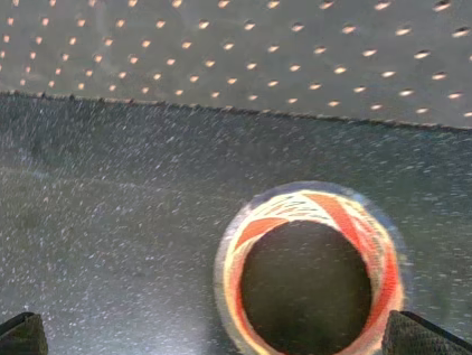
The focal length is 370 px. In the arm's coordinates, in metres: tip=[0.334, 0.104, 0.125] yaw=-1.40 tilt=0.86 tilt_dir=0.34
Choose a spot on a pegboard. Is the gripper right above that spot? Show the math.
Pegboard: at (454, 63)
Where the gripper would land: (243, 325)
Offset right in the image ≈ 0.109 m
Offset up in the image ≈ 0.132 m
Image right, in the arm's axes = (cos(yaw), sin(yaw)) = (cos(-1.40), sin(-1.40)) = (0.170, -0.985)
Image up, in the arm's axes = (-sin(yaw), cos(yaw)) = (0.985, 0.170)
Move = offset right · image right + offset up · image up = 0.109 · (0.170, -0.985) + 0.132 · (0.985, 0.170) = (0.149, -0.085) m
Goal = tip + move = (0.334, 0.104) + (0.149, -0.085) = (0.483, 0.019) m
Length of the move = √(0.149² + (-0.085)²) = 0.172 m
Lined up (within 0.02 m)? 0.172 ≥ 0.02, so no
